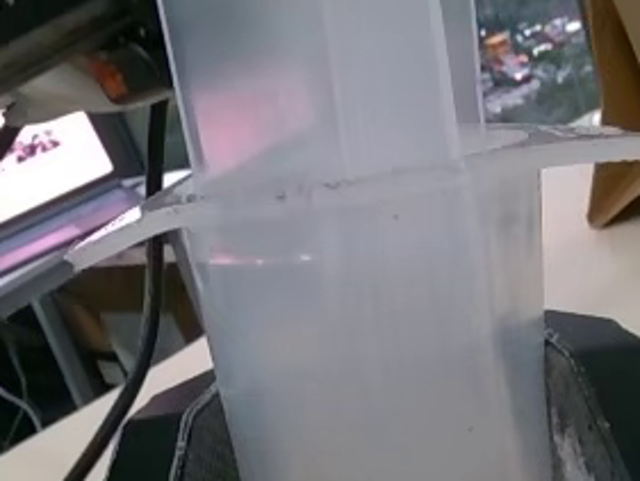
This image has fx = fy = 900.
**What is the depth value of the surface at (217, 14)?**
It's roughly 8.3 cm from the lens.

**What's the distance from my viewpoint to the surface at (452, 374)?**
Roughly 8.0 cm from the viewpoint.

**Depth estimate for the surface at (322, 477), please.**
That's 8.3 cm.

